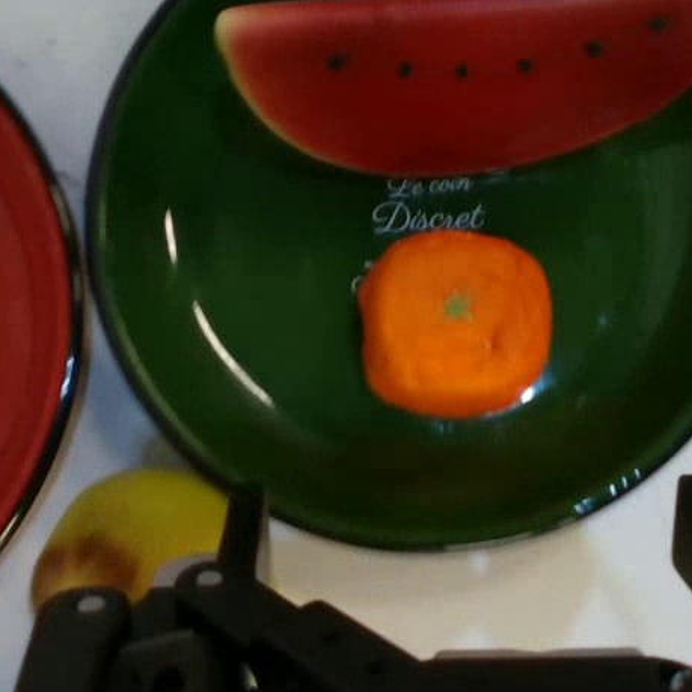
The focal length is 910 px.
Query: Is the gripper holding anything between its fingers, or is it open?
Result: The gripper is open, with its fingers spread apart and nothing held between them.
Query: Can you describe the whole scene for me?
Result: A green dish with a dark rim sits on a white surface, holding a toy-like slice of watermelon and an orange fruit. Part of a red dish shows at the left, and a yellowish fruit with a brownish-red patch lies near the bottom left. Black gripper parts reach in along the bottom edge.
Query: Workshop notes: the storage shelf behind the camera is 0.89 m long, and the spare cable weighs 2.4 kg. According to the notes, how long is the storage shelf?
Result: 0.89 m
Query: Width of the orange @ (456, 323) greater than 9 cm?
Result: No.
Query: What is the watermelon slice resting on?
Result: The watermelon slice is resting on the green dish.
